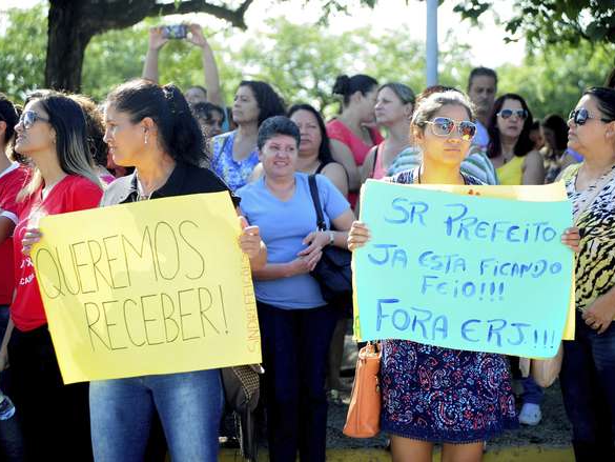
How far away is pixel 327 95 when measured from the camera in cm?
3031

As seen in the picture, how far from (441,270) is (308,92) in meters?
27.2

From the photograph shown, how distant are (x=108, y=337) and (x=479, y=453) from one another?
1.54 metres

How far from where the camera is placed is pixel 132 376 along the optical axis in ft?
11.8

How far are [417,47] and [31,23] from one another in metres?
18.1

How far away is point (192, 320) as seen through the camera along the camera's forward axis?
3676 mm

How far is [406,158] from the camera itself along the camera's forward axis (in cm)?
555

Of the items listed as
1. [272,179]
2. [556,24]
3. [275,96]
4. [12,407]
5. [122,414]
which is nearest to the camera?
[122,414]

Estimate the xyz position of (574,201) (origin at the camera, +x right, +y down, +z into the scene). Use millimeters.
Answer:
(1278, -141, 4492)

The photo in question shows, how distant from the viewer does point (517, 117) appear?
658 centimetres

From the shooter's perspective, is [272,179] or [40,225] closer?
[40,225]

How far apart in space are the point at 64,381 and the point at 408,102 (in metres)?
3.34

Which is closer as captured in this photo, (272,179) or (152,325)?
(152,325)

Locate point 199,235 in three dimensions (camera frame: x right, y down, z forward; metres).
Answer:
(-0.42, 0.02, 3.65)

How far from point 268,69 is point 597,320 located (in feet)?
89.0

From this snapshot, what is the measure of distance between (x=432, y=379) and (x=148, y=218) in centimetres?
128

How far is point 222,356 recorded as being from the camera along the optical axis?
3.62 meters

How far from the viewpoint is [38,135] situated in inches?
166

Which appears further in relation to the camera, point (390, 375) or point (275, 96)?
point (275, 96)

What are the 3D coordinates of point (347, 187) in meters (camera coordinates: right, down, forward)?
(0.26, -0.28, 6.03)

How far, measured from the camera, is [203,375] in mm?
3621

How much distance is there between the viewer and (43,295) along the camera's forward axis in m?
3.78

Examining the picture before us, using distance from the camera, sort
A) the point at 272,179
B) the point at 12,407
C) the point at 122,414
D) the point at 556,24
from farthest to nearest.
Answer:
1. the point at 556,24
2. the point at 272,179
3. the point at 12,407
4. the point at 122,414
